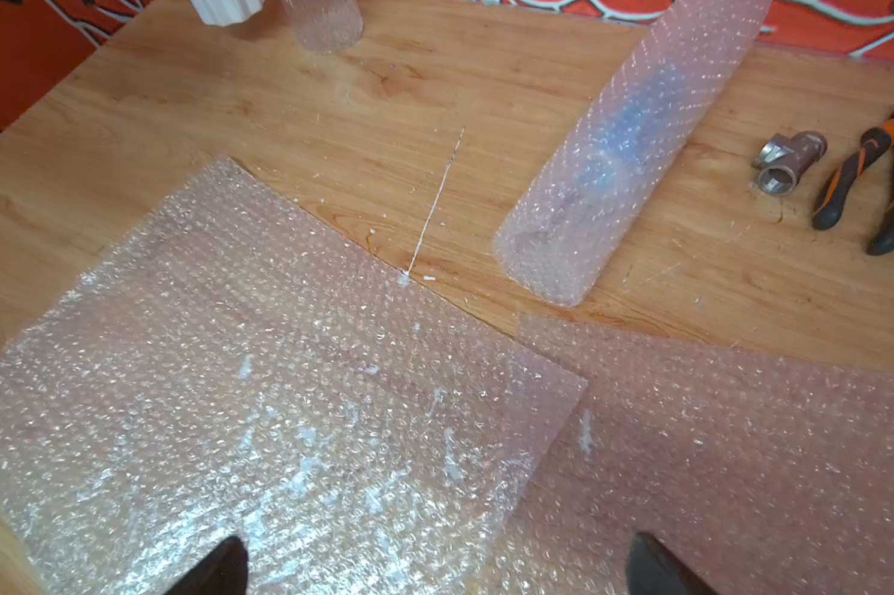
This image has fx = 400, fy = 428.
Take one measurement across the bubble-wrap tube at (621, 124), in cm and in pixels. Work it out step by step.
Actual span ≈ 7.4 cm
Edges: (591, 104), (673, 159)
Apparent span = √((673 - 591)² + (159 - 104)²) = 99 px
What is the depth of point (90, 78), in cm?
51.6
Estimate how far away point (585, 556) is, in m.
0.235
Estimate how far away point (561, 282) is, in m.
0.282
